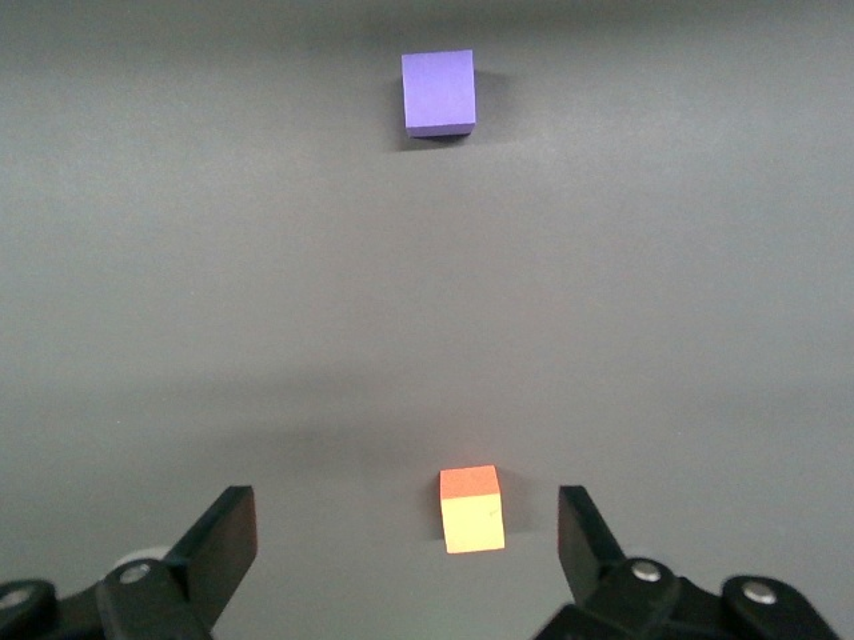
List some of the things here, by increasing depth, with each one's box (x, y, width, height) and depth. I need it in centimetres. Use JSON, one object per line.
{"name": "purple cube", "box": [402, 49, 74, 88], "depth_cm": 43.9}
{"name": "orange and yellow block", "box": [440, 465, 64, 88], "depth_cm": 51.9}

